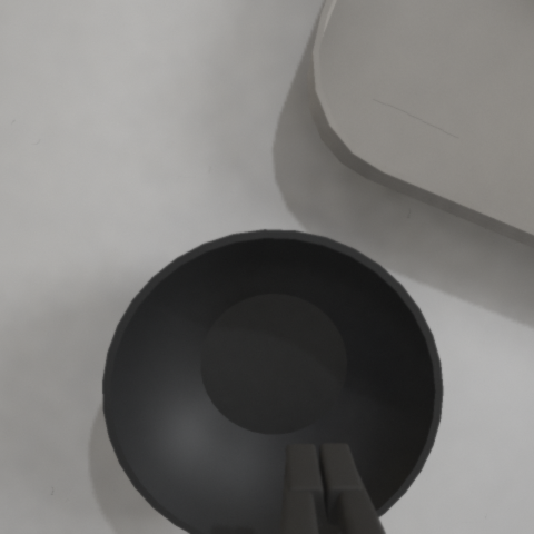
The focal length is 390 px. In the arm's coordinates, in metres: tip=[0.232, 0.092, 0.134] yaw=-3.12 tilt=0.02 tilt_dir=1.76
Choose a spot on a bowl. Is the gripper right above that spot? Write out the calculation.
Bowl: pixel (268, 378)
Where the gripper would land: (299, 358)
Gap right in the picture ≈ -0.014 m
Gap up in the picture ≈ -0.009 m
Picture right, in the arm's axes = (cos(yaw), sin(yaw)) = (cos(-3.12), sin(-3.12)) = (-1.000, -0.022)
Picture up, in the arm's axes = (-sin(yaw), cos(yaw)) = (0.022, -1.000)
Move = gap right * picture right + gap up * picture up = -0.014 * (-1.000, -0.022) + (-0.009) * (0.022, -1.000) = (0.014, 0.009) m
Goal = tip + move = (0.232, 0.092) + (0.014, 0.009) = (0.246, 0.101) m
Length of the move = sqrt(0.014^2 + 0.009^2) = 0.017 m
Lined up (within 0.02 m)? 0.017 < 0.02, so yes
